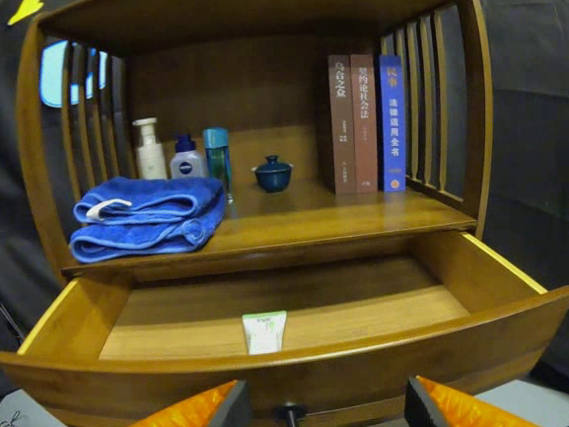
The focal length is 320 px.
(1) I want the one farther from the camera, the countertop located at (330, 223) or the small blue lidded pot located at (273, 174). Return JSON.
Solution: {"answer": "small blue lidded pot"}
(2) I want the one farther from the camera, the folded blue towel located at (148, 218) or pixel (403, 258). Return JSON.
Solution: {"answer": "pixel (403, 258)"}
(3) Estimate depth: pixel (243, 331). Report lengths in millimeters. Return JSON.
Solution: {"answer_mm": 363}
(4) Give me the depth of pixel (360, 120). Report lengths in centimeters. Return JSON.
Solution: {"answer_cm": 49.0}
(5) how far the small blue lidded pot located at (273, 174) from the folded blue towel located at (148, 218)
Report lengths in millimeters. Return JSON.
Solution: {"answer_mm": 260}
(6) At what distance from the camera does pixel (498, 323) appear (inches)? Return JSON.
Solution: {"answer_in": 7.1}
